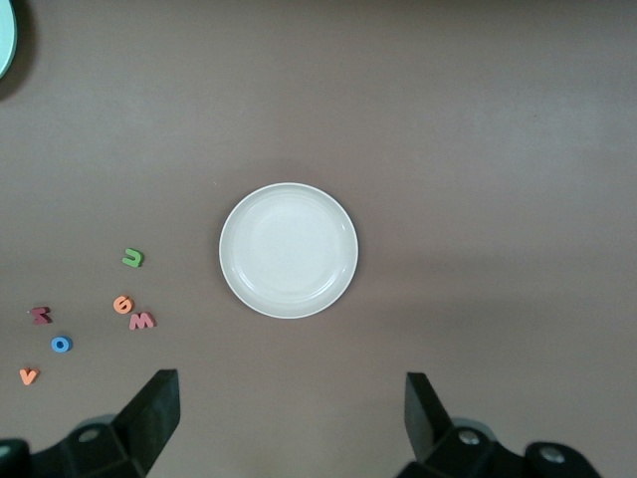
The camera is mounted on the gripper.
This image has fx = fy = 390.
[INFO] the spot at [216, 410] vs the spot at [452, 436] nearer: the spot at [452, 436]
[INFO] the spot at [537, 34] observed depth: 0.542 m
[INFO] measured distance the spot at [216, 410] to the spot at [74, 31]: 0.588 m
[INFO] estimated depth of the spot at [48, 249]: 0.559 m
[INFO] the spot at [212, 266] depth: 0.576 m
